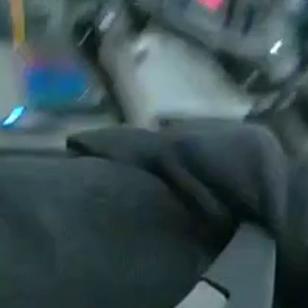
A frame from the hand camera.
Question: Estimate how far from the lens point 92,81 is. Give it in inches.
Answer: 53.3 in

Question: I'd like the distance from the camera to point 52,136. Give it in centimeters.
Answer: 108.8 cm

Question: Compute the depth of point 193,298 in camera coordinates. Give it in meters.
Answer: 0.070 m

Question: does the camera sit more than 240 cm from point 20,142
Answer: No

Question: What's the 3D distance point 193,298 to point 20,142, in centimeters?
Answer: 101.7 cm

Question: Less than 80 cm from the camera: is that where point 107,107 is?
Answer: No

